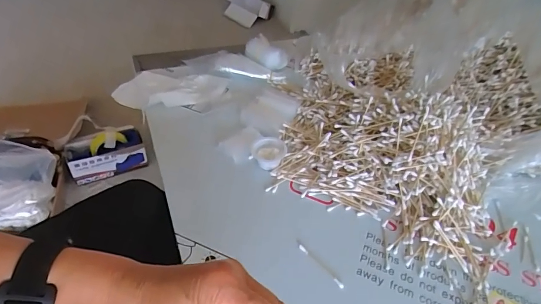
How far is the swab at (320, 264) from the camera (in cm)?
45.6
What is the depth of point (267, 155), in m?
0.555
